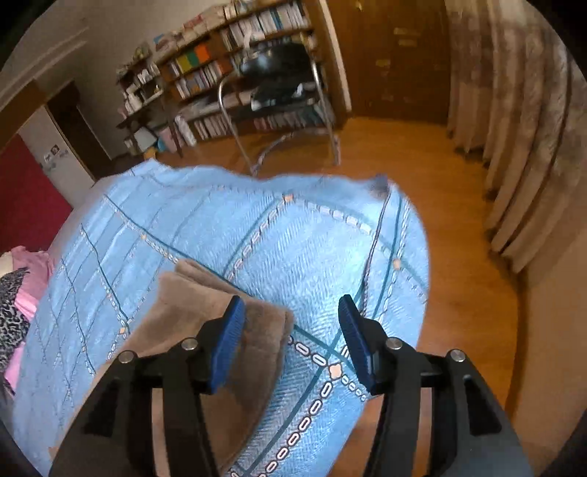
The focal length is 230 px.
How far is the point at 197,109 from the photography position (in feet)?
6.190

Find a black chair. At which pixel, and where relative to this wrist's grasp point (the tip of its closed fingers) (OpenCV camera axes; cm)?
(278, 84), offset (-6.1, -85.0, 82.9)

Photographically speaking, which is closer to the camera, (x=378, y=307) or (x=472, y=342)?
(x=378, y=307)

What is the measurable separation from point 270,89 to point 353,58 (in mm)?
841

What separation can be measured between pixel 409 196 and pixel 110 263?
3.895ft

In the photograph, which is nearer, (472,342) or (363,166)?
(472,342)

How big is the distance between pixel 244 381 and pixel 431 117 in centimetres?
193.0

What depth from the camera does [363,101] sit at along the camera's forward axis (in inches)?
58.54

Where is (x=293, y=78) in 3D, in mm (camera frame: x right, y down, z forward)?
(18, -891, 996)

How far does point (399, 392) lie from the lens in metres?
0.049

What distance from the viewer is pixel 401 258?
0.197 m

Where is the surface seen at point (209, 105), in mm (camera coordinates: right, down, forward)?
(-802, -1356, 1849)

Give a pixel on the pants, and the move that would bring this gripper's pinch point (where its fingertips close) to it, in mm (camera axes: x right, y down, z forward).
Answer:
[190,322], offset (-78, 25, 26)

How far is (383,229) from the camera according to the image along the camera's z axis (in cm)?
21.2

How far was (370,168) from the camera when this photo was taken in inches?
47.53

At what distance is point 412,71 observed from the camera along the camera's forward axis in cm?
108.2

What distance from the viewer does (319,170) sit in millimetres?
1328

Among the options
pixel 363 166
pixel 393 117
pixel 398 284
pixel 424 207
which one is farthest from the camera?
pixel 393 117

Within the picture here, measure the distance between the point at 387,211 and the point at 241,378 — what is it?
208mm
